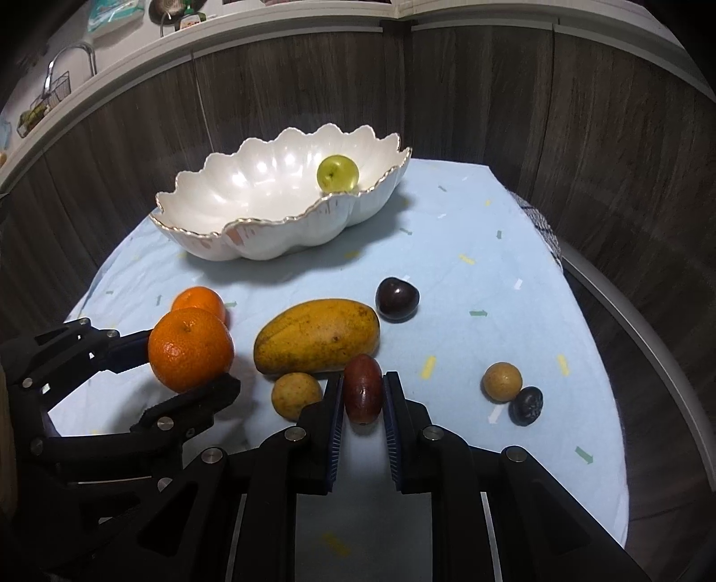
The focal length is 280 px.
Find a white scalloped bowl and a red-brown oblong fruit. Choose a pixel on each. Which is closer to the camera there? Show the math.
White scalloped bowl: at (254, 203), depth ≈ 31.7 cm
Red-brown oblong fruit: at (361, 372), depth ≈ 11.8 cm
Comparison: 11.8 < 31.7
Closer: red-brown oblong fruit
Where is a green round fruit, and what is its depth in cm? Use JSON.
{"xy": [336, 174], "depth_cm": 27.0}
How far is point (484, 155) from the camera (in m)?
0.39
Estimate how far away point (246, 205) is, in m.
0.32
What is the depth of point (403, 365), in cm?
16.2
